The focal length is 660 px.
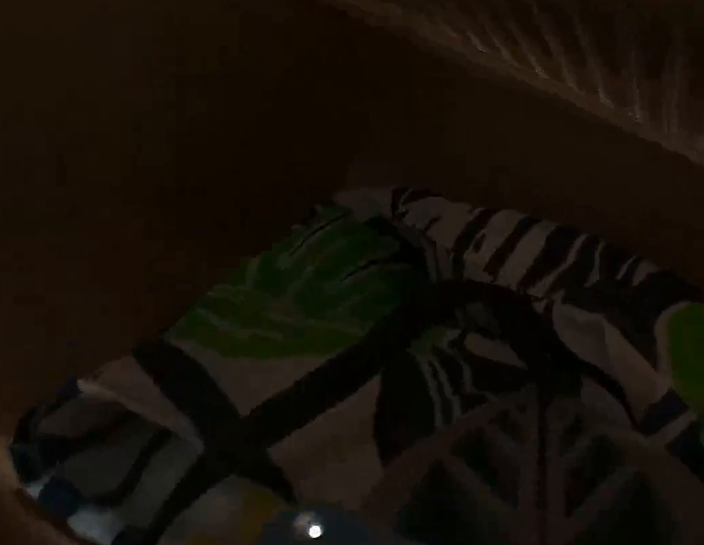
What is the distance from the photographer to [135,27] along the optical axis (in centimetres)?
23.5

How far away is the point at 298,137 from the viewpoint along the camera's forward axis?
309mm

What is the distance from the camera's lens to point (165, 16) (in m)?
0.24

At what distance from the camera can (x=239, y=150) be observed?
0.29 meters

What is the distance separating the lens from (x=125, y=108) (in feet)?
0.82

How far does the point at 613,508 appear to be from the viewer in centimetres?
7.9

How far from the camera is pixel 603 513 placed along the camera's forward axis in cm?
7.8
